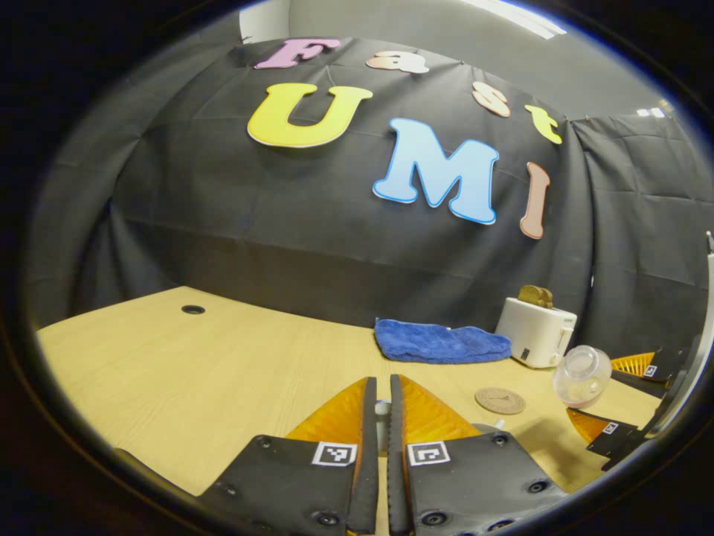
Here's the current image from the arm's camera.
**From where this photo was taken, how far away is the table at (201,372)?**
~25.2 centimeters

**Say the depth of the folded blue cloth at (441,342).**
~52.3 centimeters

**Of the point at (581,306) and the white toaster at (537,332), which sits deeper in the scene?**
the point at (581,306)

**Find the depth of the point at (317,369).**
~35.6 centimeters

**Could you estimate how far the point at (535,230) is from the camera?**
~68.7 centimeters

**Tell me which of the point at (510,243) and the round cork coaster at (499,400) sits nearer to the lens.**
the round cork coaster at (499,400)

